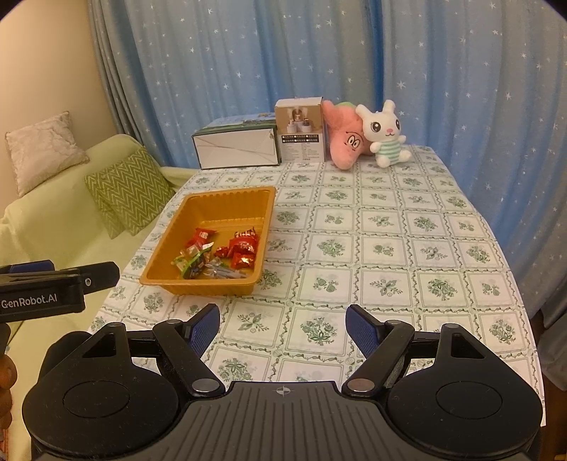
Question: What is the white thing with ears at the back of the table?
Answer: a plush toy

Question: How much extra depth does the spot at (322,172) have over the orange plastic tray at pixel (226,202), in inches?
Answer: 5.3 inches.

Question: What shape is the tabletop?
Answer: rectangular

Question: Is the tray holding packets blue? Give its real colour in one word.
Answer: Orange

